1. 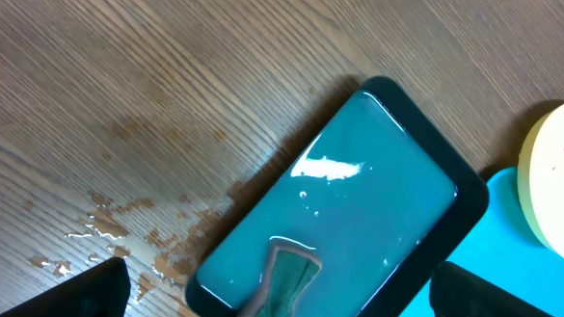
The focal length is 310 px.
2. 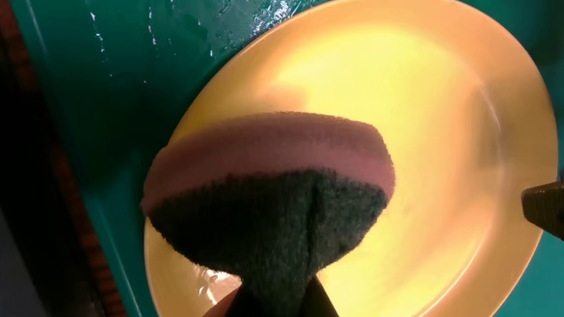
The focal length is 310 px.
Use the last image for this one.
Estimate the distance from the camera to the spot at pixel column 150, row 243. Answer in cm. 11.9
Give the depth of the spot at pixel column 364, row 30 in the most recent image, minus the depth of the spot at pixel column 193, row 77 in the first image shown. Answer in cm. -16.1
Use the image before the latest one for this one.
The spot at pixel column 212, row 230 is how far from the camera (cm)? 30.0
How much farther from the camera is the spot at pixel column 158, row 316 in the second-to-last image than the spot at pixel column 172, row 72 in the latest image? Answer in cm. 18.3
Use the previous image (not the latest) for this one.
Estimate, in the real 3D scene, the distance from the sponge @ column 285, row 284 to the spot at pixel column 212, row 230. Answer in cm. 8.6
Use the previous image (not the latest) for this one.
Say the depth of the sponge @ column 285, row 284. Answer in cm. 29.1
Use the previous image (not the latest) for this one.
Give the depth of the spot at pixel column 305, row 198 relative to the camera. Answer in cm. 31.3
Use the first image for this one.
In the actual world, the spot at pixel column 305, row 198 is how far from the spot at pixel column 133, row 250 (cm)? 17.0
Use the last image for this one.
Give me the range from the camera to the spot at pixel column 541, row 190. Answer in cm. 14.1
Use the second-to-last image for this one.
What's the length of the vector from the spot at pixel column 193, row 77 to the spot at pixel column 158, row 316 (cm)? 23.0
